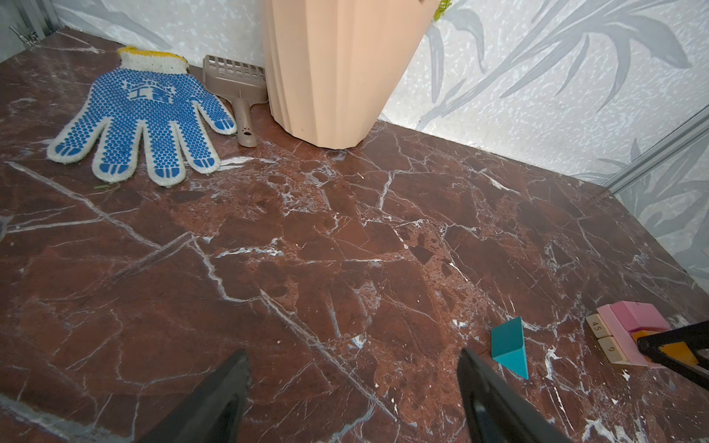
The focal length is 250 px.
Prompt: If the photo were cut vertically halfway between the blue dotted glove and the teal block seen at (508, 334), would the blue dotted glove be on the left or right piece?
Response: Left

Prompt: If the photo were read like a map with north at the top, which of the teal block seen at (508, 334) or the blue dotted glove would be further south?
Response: The teal block

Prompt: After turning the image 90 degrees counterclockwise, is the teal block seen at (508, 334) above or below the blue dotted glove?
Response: Above

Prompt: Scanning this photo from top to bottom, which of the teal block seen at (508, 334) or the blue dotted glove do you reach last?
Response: The teal block

